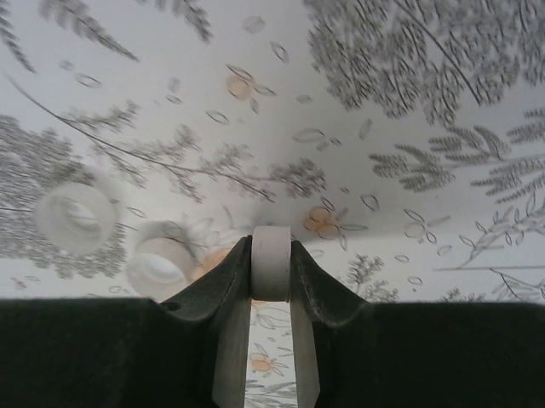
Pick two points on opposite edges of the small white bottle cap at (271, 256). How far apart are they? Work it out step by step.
True size ~ 3.0 cm
Opposite edges: (271, 226), (271, 301)
Apparent size = 301 - 226 = 75 px
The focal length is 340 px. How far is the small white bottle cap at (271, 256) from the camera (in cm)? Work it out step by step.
Depth = focal length * true size / apparent size = 340 * 3.0 / 75 = 13.6 cm
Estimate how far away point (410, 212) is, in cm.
14.1
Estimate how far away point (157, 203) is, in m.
0.15
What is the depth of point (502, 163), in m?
0.13
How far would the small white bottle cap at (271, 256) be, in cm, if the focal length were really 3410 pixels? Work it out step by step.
Depth = focal length * true size / apparent size = 3410 * 3.0 / 75 = 136.4 cm
